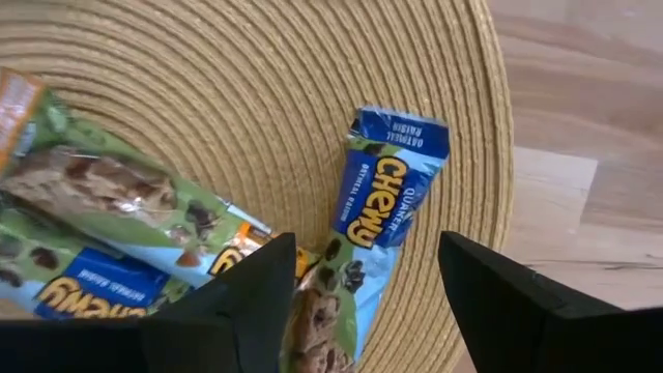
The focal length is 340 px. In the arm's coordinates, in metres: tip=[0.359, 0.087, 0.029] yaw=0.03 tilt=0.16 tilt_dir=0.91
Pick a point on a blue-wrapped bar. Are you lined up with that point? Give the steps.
Blue-wrapped bar: pixel (382, 211)
Where the gripper would land: (354, 222)
Error right in the image: about 0.010 m
Error up in the image: about 0.004 m
Image right, in the arm's axes = (cos(yaw), sin(yaw)) = (cos(0.03), sin(0.03)) = (1.000, 0.030)
Image up, in the arm's axes = (-sin(yaw), cos(yaw)) = (-0.030, 1.000)
Move = error right * image right + error up * image up = 0.010 * (1.000, 0.030) + 0.004 * (-0.030, 1.000) = (0.010, 0.004) m
Goal = tip + move = (0.359, 0.087) + (0.010, 0.004) = (0.369, 0.091) m
Distance to move = sqrt(0.010^2 + 0.004^2) = 0.011 m
Lined up (within 0.02 m)? 0.011 < 0.02, so yes
